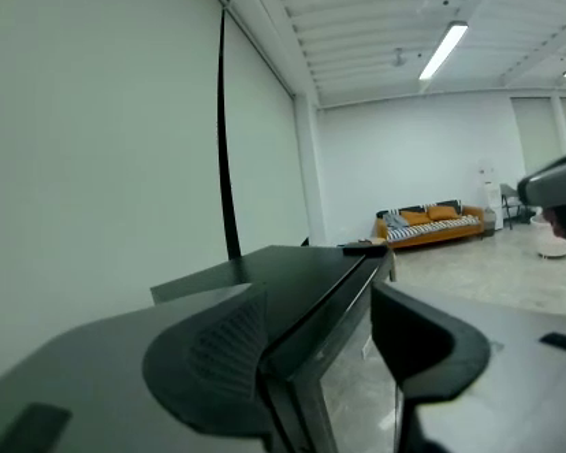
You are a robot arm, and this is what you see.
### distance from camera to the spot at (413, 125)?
3064 mm

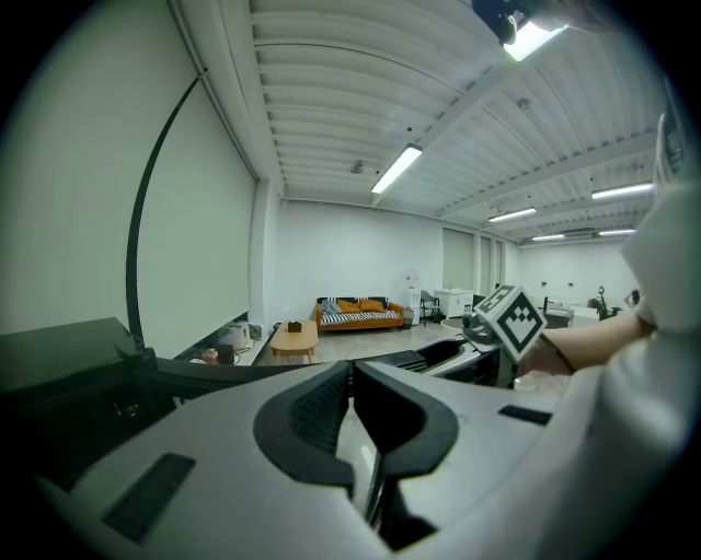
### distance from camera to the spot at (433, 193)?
3162 mm

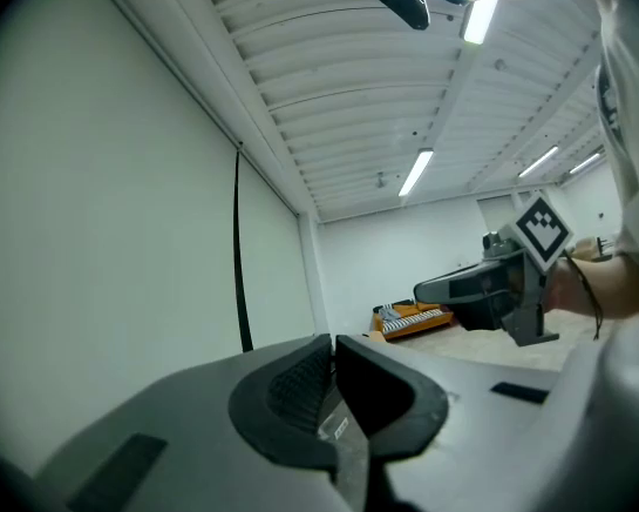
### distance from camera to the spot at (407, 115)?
1592 mm

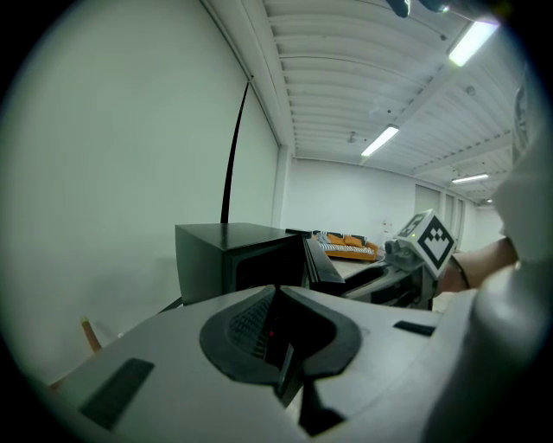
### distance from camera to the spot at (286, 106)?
1763 mm

